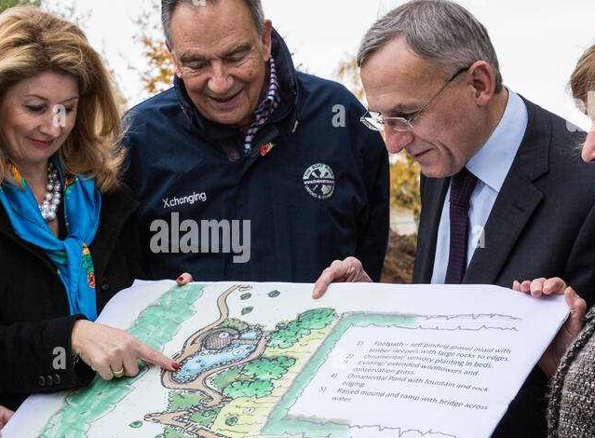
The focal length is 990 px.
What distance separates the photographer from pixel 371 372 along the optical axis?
260cm

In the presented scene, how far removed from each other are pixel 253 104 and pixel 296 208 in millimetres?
400

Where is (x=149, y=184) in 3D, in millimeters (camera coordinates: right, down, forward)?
(-531, -126, 3550)

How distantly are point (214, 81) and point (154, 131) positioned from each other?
1.10 feet

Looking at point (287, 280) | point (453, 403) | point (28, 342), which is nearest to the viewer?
point (453, 403)

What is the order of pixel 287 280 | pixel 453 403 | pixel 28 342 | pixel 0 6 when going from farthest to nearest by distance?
pixel 0 6 → pixel 287 280 → pixel 28 342 → pixel 453 403

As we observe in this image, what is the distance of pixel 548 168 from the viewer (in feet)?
9.81

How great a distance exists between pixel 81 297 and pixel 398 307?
40.5 inches

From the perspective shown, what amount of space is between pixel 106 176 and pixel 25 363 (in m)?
0.77

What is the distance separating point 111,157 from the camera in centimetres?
342

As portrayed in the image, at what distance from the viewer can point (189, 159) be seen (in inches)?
141

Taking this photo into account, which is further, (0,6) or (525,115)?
(0,6)

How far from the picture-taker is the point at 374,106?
3.22 m

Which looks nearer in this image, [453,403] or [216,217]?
[453,403]

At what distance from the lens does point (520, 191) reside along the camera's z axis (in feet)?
9.77

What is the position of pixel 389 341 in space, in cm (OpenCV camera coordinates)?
(25, 33, 268)

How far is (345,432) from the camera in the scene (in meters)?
2.44

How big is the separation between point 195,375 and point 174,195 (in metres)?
0.90

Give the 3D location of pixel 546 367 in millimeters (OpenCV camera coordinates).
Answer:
(659, 397, 2704)

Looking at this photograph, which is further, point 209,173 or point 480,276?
point 209,173

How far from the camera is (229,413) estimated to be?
2.64 m

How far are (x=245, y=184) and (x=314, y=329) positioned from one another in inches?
34.4

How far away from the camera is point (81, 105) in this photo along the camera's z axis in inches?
130
